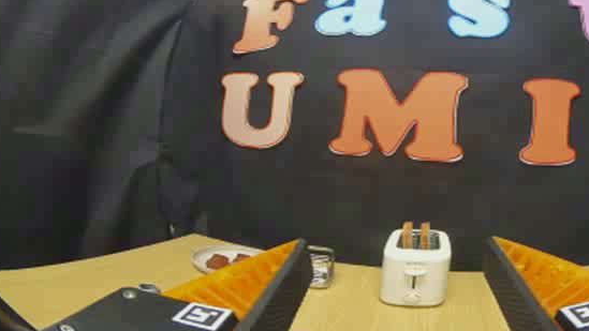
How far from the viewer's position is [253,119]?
1.222m

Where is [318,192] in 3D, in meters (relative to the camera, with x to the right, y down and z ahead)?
(0.071, 0.096, 1.095)

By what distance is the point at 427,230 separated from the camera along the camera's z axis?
2.558 feet

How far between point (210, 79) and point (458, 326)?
49.32 inches

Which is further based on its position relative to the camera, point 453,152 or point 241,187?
point 241,187

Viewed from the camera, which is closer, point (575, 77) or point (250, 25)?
point (575, 77)

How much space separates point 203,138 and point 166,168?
0.235 metres

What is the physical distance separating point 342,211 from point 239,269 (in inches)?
37.35

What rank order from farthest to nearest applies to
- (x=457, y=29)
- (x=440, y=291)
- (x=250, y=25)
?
(x=250, y=25), (x=457, y=29), (x=440, y=291)

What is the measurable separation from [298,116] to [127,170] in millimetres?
756

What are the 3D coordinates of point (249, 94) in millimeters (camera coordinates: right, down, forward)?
(-168, -283, 1235)

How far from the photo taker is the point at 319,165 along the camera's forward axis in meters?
1.091

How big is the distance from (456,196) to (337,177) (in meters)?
0.359

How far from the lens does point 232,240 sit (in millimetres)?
1312

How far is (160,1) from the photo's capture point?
1312 mm

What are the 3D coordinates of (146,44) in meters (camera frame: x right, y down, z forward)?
(-0.653, -0.539, 1.308)

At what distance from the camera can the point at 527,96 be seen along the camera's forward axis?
76.0 centimetres

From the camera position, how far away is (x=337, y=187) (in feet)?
3.472

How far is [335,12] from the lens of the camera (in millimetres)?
1062

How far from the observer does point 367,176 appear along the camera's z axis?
39.62 inches

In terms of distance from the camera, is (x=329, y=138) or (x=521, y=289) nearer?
(x=521, y=289)

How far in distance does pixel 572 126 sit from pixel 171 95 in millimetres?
1486

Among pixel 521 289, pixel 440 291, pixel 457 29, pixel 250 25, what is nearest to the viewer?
pixel 521 289
